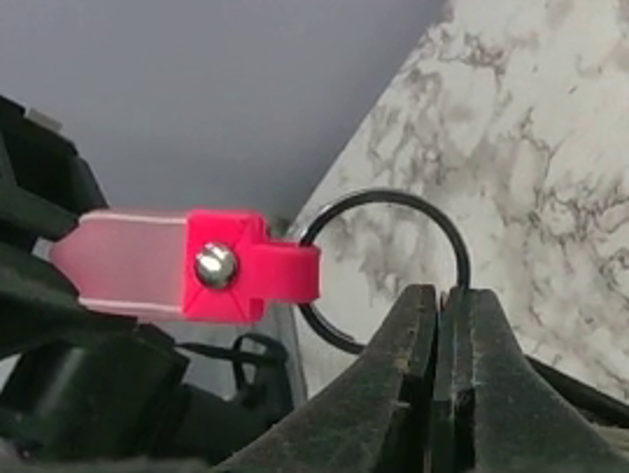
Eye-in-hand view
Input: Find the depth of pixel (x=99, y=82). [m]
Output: That's 0.762 m.
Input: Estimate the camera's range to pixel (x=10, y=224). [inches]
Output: About 7.7 in from the camera.
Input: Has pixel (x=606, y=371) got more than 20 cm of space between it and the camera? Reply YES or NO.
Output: YES
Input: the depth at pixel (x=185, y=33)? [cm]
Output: It's roughly 74.8 cm from the lens.
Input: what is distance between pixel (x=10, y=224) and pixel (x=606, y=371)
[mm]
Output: I'd say 219 mm.
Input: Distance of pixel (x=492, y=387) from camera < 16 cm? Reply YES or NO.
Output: YES
